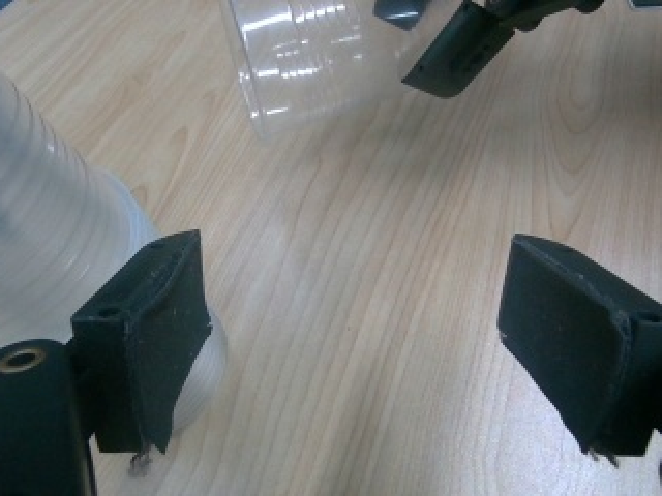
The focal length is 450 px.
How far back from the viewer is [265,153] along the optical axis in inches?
10.41

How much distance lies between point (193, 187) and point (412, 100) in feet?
0.467

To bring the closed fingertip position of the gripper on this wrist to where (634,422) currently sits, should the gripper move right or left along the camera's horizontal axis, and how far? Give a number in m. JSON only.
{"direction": "right", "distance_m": 0.044}

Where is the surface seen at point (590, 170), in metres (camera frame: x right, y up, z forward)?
(0.135, 0.040, 0.238)

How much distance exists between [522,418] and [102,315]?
0.537 feet

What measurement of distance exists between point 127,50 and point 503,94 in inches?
10.77

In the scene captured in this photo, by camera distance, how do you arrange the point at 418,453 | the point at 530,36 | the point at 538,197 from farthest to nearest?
1. the point at 530,36
2. the point at 538,197
3. the point at 418,453

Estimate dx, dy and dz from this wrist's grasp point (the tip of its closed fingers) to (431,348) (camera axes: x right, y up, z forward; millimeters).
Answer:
(38, -35, 80)

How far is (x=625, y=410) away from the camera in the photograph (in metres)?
0.073

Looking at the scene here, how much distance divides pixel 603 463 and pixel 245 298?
0.516 feet

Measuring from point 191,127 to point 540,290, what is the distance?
248mm

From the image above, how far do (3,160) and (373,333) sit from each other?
0.151 metres

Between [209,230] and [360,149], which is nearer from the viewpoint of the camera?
[209,230]

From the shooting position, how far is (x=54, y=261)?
3.93 inches

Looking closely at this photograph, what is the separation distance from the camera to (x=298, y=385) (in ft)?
0.622

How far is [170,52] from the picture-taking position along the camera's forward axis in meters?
0.330

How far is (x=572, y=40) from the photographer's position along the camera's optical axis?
0.969 ft

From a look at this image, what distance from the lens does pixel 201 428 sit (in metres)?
0.183

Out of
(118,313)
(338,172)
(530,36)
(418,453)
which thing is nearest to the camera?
(118,313)

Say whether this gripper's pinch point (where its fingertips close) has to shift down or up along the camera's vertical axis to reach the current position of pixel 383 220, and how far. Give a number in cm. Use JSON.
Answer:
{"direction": "up", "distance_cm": 2.2}

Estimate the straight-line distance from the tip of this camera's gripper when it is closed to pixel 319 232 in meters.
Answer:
0.119

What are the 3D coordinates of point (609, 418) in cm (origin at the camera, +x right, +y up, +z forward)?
(4.5, -2.8, 7.4)

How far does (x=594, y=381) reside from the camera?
76 mm

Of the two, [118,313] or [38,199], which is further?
[38,199]

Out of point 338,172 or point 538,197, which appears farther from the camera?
point 338,172

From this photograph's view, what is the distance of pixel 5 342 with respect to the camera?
0.335 ft

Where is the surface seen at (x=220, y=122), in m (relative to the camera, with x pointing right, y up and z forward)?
(-0.070, 0.079, 0.282)
